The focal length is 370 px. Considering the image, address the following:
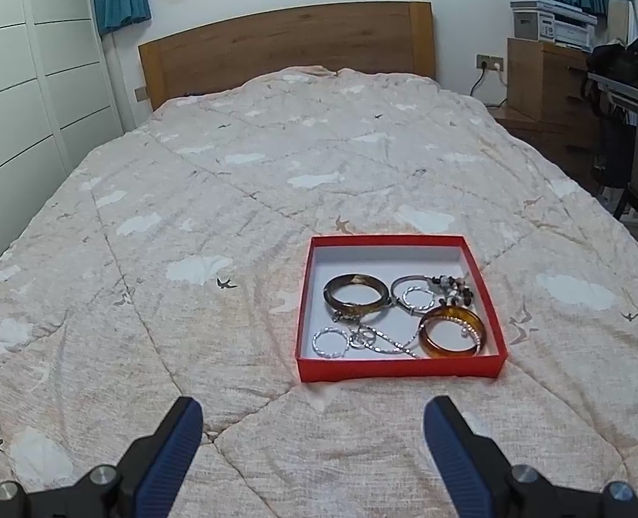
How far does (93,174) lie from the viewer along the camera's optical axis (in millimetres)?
1054

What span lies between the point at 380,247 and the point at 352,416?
0.24 metres

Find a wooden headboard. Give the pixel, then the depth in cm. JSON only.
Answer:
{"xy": [286, 44], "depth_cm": 166.6}

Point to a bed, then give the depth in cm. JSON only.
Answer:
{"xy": [258, 199], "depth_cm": 70.3}

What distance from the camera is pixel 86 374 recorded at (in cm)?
38.0

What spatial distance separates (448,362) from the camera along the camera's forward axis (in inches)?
12.34

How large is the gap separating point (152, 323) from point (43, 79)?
1.58 metres

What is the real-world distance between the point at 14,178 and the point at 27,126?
0.813 feet

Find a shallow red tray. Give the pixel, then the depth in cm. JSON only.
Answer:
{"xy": [402, 367], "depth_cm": 31.7}

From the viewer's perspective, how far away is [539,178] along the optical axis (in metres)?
0.66

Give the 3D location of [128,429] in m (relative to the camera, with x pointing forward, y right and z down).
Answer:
(0.319, -0.203, 0.175)

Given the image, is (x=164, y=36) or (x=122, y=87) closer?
(x=164, y=36)

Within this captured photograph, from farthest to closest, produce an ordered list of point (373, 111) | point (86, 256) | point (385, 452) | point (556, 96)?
1. point (556, 96)
2. point (373, 111)
3. point (86, 256)
4. point (385, 452)

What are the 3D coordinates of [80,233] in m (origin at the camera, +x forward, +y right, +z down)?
(0.705, -0.539, -0.073)

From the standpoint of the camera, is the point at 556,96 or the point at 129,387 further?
the point at 556,96

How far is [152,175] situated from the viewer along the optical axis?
91.6 centimetres

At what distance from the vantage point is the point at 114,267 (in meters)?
0.56

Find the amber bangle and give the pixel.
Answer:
[452, 331]

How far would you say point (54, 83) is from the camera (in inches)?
49.51

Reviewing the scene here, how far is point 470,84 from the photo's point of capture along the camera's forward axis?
1.77m

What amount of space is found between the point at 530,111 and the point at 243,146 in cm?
146.3
